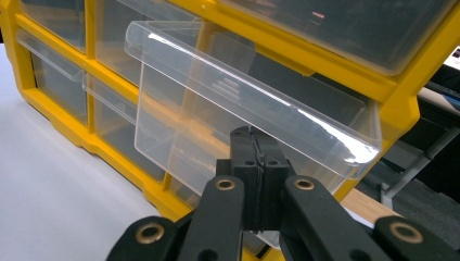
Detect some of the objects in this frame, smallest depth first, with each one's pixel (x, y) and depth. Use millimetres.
clear plastic drawer: [382, 36], 113 mm
yellow storage cabinet: [395, 96], 114 mm
clear plastic drawer: [113, 17], 201 mm
clear plastic drawer: [114, 114], 248 mm
clear plastic drawer: [55, 76], 282 mm

